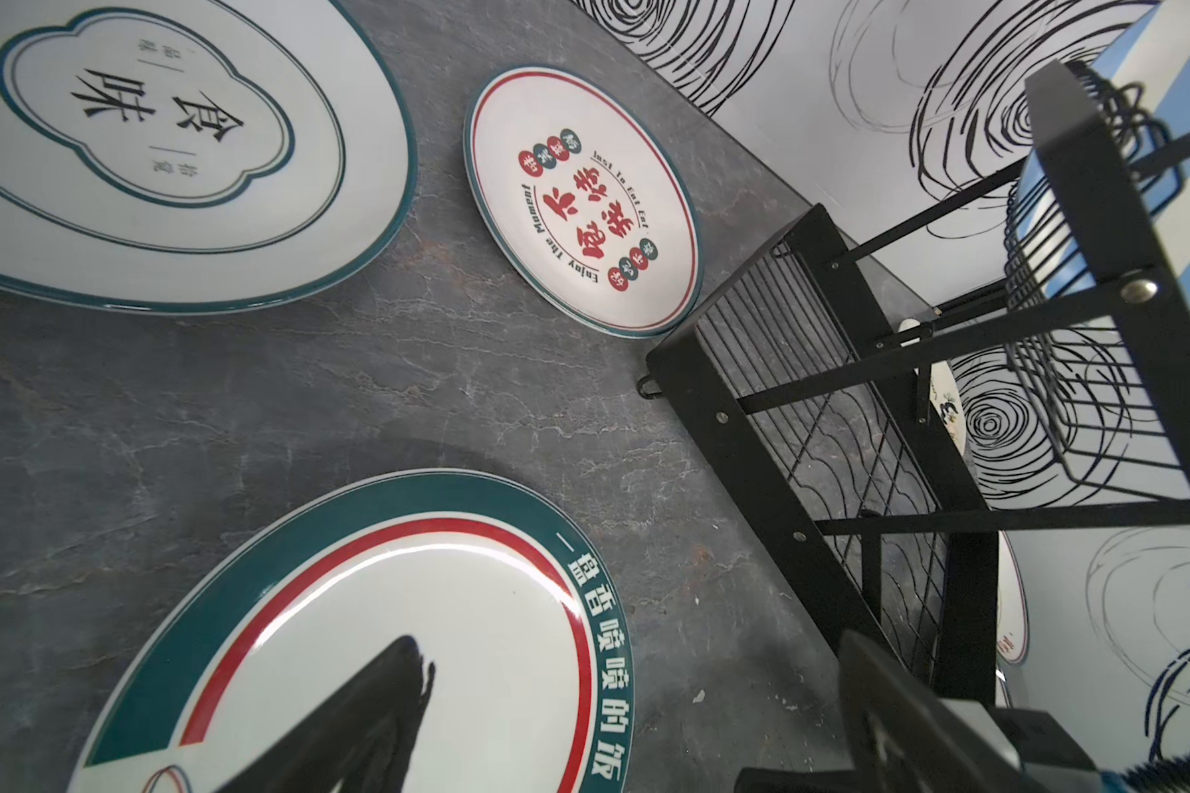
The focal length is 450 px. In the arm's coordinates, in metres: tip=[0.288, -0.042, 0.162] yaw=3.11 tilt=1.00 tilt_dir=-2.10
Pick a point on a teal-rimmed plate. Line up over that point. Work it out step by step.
Teal-rimmed plate: pixel (414, 617)
Where the gripper would land: (436, 618)
Error right in the picture ~ -0.009 m
Error up in the picture ~ 0.002 m
Picture right, in the arm's axes = (cos(yaw), sin(yaw)) = (cos(3.11), sin(3.11)) = (-1.000, 0.032)
Picture up, in the arm's axes = (-sin(yaw), cos(yaw)) = (-0.032, -1.000)
Move = error right * picture right + error up * picture up = -0.009 * (-1.000, 0.032) + 0.002 * (-0.032, -1.000) = (0.009, -0.002) m
New position = tip + move = (0.288, -0.042) + (0.009, -0.002) = (0.297, -0.044) m
Length of the move = sqrt(0.009**2 + (-0.002)**2) = 0.009 m
Lined up to begin with (within 0.02 m)? 0.009 < 0.02, so yes
